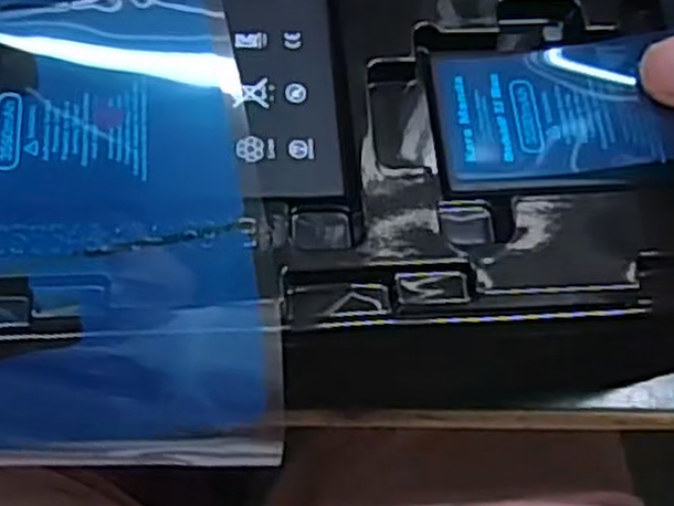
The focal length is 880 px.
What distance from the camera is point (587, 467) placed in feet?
1.885

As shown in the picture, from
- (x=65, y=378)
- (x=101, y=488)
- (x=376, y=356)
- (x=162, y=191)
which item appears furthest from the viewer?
(x=101, y=488)

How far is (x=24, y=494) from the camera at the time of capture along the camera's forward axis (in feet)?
1.687

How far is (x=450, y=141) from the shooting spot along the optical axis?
8.60 inches

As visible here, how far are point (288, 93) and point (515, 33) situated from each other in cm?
6.2

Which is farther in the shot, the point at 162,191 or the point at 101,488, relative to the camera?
the point at 101,488

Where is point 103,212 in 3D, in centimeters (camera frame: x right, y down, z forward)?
(-5.4, -0.9, 19.7)

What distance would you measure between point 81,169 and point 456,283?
0.092 metres

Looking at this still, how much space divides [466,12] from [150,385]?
0.556ft

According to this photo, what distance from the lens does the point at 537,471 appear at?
1.853 ft

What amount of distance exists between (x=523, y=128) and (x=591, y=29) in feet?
0.117

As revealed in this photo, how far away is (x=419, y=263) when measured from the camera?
20.5 cm

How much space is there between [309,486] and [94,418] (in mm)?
315

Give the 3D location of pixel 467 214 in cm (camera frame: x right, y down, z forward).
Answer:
(3.1, -1.0, 21.7)

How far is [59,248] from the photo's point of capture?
0.625ft

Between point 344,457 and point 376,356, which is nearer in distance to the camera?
point 376,356

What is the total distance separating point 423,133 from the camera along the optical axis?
0.222 metres

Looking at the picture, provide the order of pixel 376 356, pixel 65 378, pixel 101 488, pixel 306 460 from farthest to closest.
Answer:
pixel 306 460, pixel 101 488, pixel 376 356, pixel 65 378

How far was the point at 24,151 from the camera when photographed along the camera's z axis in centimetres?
20.1

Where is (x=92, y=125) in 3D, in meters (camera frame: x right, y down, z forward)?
(-0.059, -0.031, 0.206)

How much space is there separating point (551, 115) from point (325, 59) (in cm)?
5.9

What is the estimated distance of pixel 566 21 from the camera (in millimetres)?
231

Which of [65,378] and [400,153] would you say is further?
[65,378]
